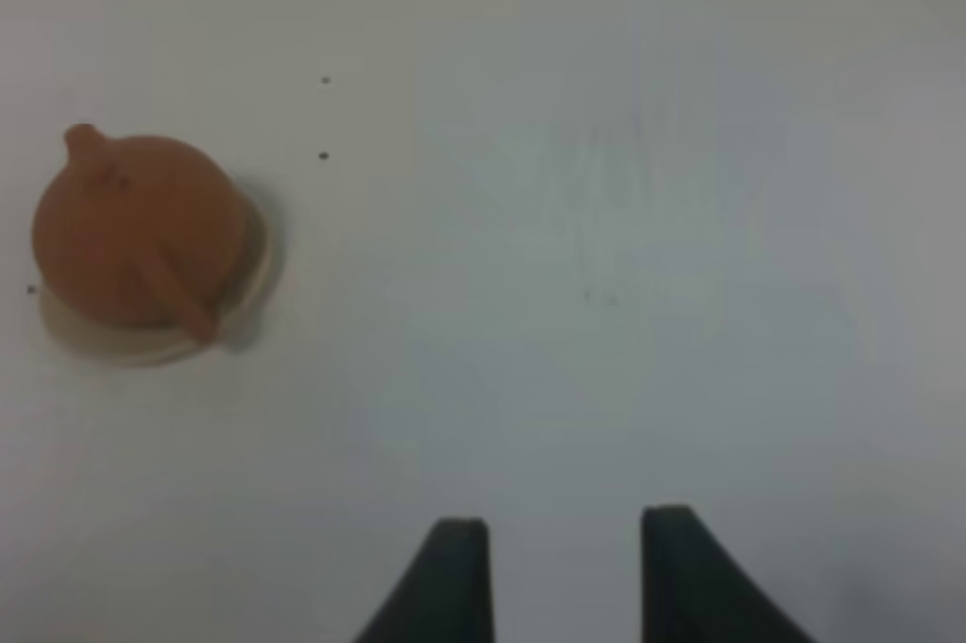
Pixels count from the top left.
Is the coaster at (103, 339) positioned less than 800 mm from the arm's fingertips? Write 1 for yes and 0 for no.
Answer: 1
